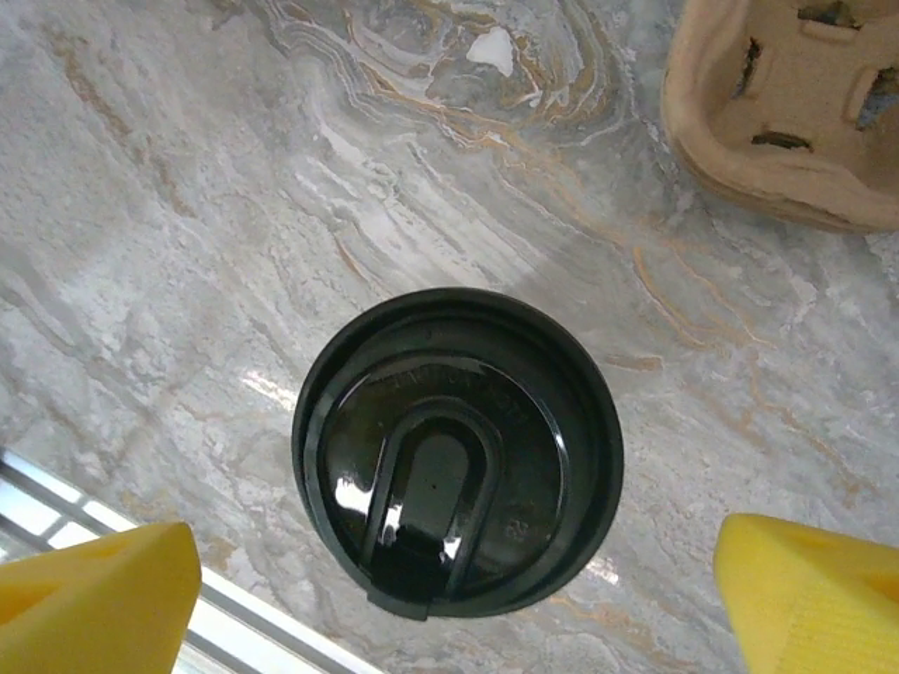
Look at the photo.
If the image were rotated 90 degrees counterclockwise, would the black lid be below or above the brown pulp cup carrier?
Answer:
below
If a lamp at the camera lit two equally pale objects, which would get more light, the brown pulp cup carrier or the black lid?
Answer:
the black lid
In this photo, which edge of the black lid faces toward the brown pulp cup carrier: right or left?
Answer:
right
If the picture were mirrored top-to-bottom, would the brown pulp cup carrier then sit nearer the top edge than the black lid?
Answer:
no
